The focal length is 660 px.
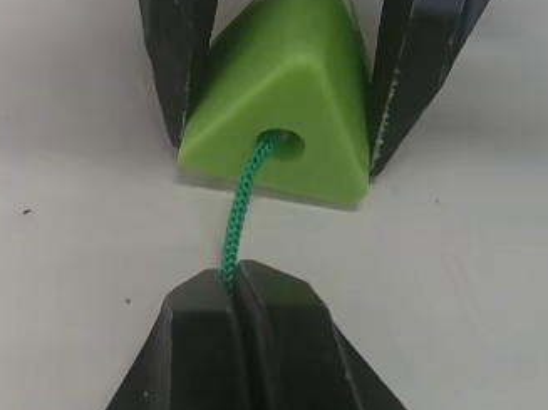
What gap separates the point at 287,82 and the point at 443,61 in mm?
25

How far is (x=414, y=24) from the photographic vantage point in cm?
10.2

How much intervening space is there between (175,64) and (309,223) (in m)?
0.034

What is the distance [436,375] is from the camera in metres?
0.098

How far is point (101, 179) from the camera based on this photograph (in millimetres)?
111

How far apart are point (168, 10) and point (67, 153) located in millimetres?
31

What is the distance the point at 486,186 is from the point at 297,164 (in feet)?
0.116

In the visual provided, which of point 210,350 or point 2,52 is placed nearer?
point 210,350

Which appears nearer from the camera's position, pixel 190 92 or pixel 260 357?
pixel 260 357

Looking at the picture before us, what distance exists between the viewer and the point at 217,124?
0.335ft

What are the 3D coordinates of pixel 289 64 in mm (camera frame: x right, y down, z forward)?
(2, -20, 95)

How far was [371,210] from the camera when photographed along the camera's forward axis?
0.374ft

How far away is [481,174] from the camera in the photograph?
0.121 metres

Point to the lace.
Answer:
[242,205]

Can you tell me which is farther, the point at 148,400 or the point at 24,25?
the point at 24,25

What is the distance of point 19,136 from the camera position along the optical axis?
4.49 inches

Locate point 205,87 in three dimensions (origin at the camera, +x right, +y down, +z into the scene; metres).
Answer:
(-0.011, -0.019, 0.109)

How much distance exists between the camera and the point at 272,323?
0.075 metres
